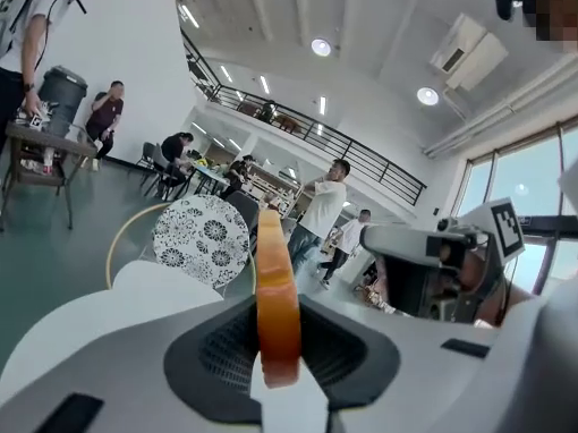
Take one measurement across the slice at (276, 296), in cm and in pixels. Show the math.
Actual span: about 2.3 cm
Edge pixels: (256, 297), (297, 295)
Span in the image = sqrt((297 - 256)^2 + (297 - 295)^2) = 41 px
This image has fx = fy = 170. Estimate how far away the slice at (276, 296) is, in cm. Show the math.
Distance from the camera = focal length * actual span / span in the image = 170 * 2.3 / 41 = 9.5 cm
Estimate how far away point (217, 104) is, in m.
5.031
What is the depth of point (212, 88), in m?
5.173
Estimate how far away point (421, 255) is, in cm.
12.1
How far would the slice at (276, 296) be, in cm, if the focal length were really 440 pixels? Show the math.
Distance from the camera = focal length * actual span / span in the image = 440 * 2.3 / 41 = 24.7 cm
